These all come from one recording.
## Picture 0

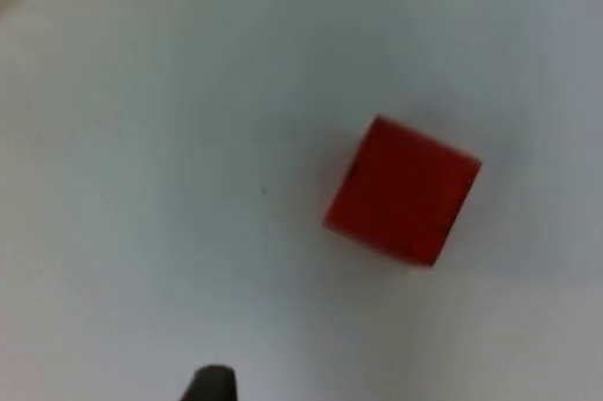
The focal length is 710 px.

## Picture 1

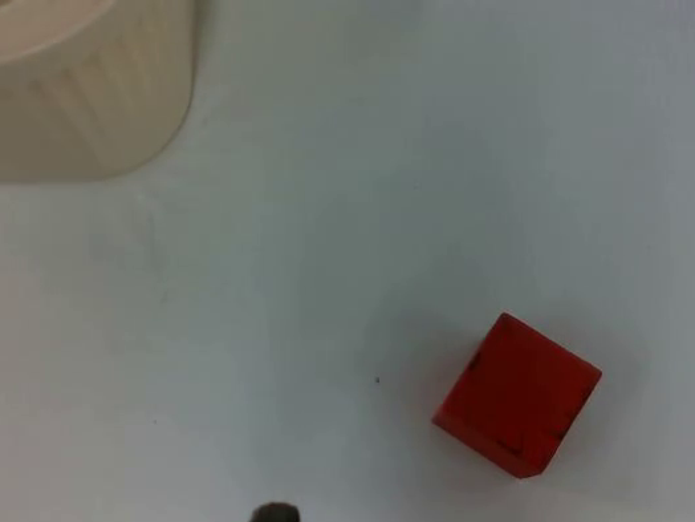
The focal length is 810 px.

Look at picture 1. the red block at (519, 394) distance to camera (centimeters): 34
